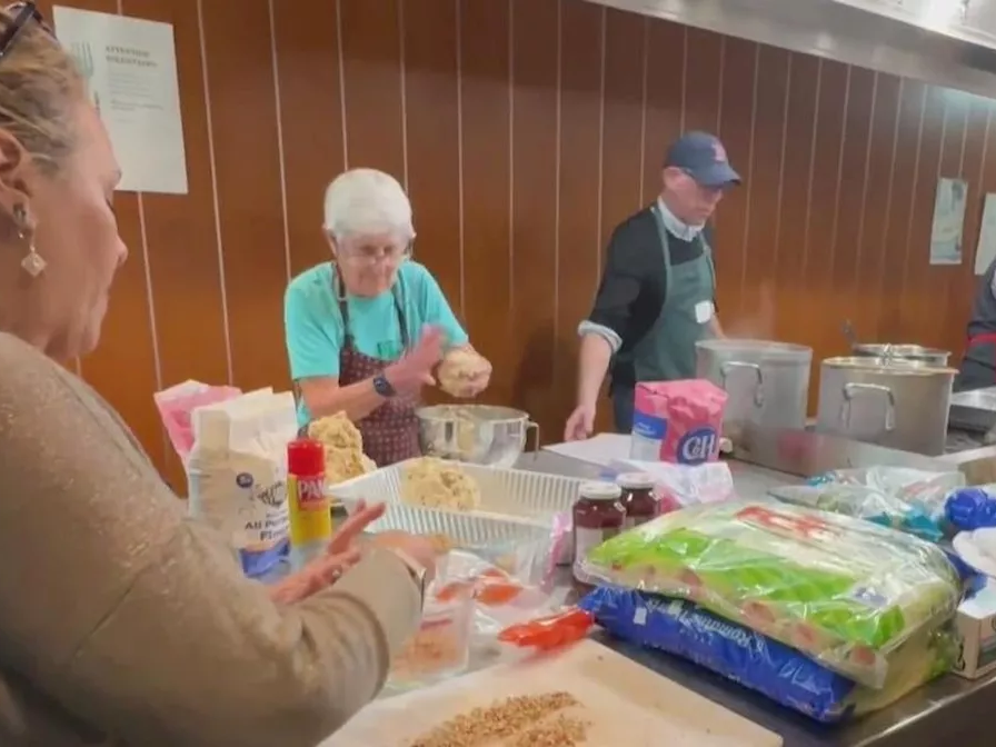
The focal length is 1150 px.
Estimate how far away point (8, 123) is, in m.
1.176
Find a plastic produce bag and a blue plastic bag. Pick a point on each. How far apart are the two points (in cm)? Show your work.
Plastic produce bag: at (793, 578), depth ~ 150.5 cm
Blue plastic bag: at (723, 649), depth ~ 150.8 cm
Difference across the image ~ 13.1 cm
Depth difference = 150.8 - 150.5 = 0.3 cm
Distance = sqrt(difference across the image**2 + depth difference**2) = sqrt(13.1**2 + 0.3**2) = 13.1 cm
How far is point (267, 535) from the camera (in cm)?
175.7
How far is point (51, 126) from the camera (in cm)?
122.0
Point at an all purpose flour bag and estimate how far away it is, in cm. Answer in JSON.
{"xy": [245, 474], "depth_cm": 171.9}
